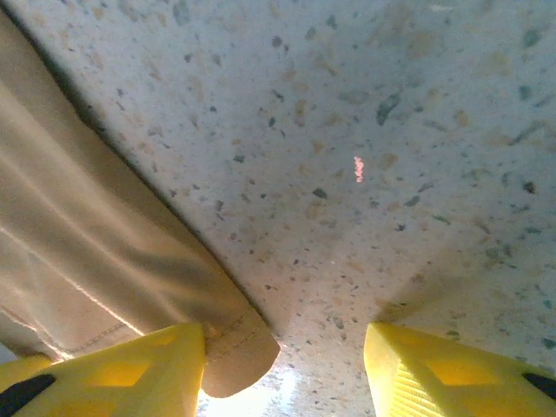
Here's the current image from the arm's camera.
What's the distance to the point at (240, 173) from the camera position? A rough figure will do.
71 millimeters.
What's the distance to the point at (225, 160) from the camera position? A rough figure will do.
70 millimeters.
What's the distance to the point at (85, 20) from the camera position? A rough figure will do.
61 millimeters.
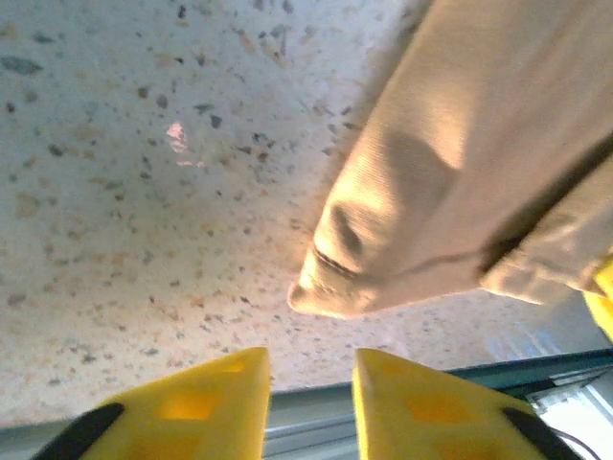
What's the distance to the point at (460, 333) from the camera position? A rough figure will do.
201 millimeters.
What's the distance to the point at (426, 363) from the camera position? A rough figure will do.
216 millimeters.
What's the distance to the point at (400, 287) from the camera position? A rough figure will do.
124 millimeters.
